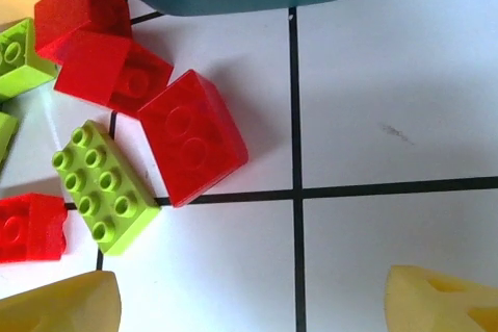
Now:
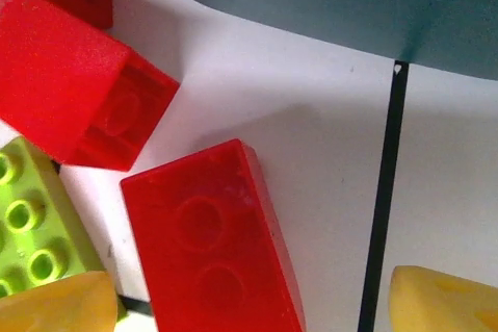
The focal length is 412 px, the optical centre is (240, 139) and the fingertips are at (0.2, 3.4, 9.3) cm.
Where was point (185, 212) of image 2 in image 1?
[171, 117]
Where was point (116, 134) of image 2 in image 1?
[138, 97]
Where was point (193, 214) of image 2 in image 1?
[176, 118]
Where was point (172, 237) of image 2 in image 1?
[166, 133]
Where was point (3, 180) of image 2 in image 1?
[81, 141]
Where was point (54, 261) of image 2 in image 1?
[112, 176]
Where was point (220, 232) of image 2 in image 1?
[190, 121]
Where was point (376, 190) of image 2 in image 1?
[290, 87]
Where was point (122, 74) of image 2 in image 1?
[129, 55]
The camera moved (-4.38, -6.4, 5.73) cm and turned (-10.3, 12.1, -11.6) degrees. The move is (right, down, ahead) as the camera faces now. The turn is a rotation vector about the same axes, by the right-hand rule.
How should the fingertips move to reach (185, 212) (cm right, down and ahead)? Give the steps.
In image 1: (171, 117)
Lens distortion: small
Without the rotation = (171, 117) rotated by (10.3, -12.1, 11.6) degrees = (88, 14)
Shift in y = 14 - 212 = -198 px
Pixels from centre = 14 - 139 = -125 px
Depth = (focal length · move down - pixels from centre · move ahead) / shift = (412 · (-6.4) - (-125) · 5.73) / (-198) = (-2636.8 - (-716.25)) / (-198) = -1920.55 / (-198) = 9.7 cm
Right of the camera = (x - centre x) · depth / focal length = (185 - 240) · 9.7 / 412 = -1.3 cm
Down from the camera = (y - centre y) · depth / focal length = (212 - 139) · 9.7 / 412 = 1.7 cm
Offset = (right, down, depth) - fingertips = (-1.3, 1.7, 9.7) - (0.2, 3.4, 9.3) = (-1.5, -1.7, 0.4) cm
Is that point where the fingertips would close? maybe
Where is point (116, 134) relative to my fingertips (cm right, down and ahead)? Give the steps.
In image 1: (138, 97)
Lens distortion: small
Without the rotation = (138, 97) rotated by (10.3, -12.1, 11.6) degrees = (53, -18)
Shift in y = -18 - 134 = -152 px
Pixels from centre = -18 - 139 = -157 px
Depth = (focal length · move down - pixels from centre · move ahead) / shift = (412 · (-6.4) - (-157) · 5.73) / (-152) = (-2636.8 - (-899.61)) / (-152) = -1737.19 / (-152) = 11.4 cm
Right of the camera = (x - centre x) · depth / focal length = (116 - 240) · 11.4 / 412 = -3.4 cm
Down from the camera = (y - centre y) · depth / focal length = (134 - 139) · 11.4 / 412 = -0.1 cm
Offset = (right, down, depth) - fingertips = (-3.4, -0.1, 11.4) - (0.2, 3.4, 9.3) = (-3.6, -3.5, 2.1) cm
Is that point where the fingertips would close? no
